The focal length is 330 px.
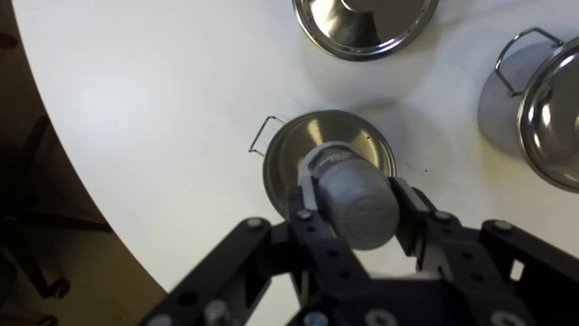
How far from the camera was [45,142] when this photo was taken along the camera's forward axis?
1256 mm

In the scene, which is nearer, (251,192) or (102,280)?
(251,192)

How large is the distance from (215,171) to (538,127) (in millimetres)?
247

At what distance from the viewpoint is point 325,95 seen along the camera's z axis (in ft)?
0.914

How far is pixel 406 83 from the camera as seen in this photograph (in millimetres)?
267

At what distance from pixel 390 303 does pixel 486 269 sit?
1.36 inches

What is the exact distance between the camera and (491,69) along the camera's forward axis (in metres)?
0.255

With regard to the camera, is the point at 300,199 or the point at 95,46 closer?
the point at 300,199

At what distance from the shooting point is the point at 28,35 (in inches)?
11.84

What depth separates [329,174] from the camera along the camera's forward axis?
0.156 m

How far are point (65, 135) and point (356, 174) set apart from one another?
30.5cm

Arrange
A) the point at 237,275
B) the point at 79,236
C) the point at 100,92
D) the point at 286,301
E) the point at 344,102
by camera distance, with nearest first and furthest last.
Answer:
the point at 237,275
the point at 344,102
the point at 100,92
the point at 286,301
the point at 79,236

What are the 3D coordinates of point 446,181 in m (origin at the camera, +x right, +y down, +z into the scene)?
(0.134, 0.015, 0.285)

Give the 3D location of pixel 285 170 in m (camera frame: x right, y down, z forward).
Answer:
(-0.004, 0.005, 0.268)

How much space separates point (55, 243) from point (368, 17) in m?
1.538

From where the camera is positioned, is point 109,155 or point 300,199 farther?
point 109,155

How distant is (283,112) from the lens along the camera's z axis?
0.944ft

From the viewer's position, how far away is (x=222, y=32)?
0.276 m

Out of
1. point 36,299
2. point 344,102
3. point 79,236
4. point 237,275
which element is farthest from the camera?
point 36,299

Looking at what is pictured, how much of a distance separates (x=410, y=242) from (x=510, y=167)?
0.622ft

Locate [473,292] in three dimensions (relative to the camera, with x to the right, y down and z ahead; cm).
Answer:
(4.5, 3.2, 8.2)

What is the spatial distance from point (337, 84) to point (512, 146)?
13.4 centimetres

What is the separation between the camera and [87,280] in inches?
53.64
